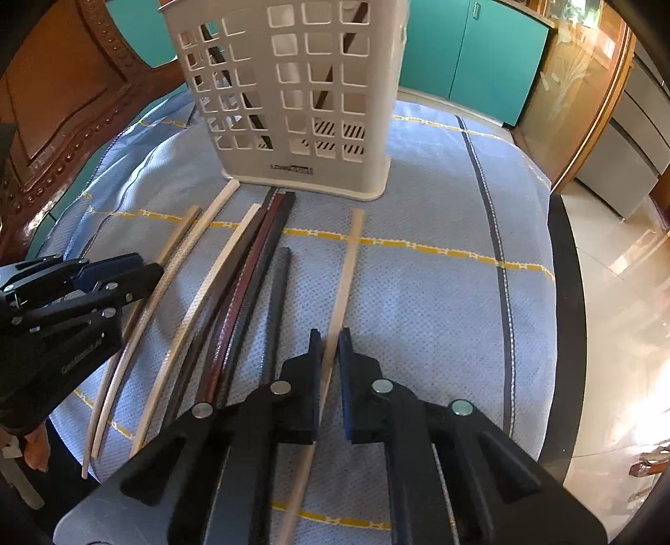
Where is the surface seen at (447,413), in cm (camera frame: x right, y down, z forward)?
(3.5, 4.2, 6.4)

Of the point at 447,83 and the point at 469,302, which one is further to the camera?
the point at 447,83

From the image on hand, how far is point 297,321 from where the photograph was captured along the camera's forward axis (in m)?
0.132

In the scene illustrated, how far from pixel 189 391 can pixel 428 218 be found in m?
0.180

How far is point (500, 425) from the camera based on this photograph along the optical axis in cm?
9.5

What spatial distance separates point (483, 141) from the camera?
0.662 ft

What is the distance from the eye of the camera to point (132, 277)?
0.117 m

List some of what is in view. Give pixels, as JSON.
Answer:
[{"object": "shiny tiled floor", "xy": [620, 260]}]

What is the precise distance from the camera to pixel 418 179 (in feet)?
0.590

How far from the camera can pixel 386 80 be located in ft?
0.320

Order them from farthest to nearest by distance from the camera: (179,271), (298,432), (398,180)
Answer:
(398,180)
(179,271)
(298,432)

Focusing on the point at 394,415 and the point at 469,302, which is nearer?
the point at 394,415

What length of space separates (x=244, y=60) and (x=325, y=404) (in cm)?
18.0

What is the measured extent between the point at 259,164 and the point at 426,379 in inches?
6.81

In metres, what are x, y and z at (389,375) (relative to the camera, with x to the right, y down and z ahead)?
(0.028, 0.049, 0.116)

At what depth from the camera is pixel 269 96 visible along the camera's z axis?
118mm

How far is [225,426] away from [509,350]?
0.462ft

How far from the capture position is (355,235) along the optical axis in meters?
0.158
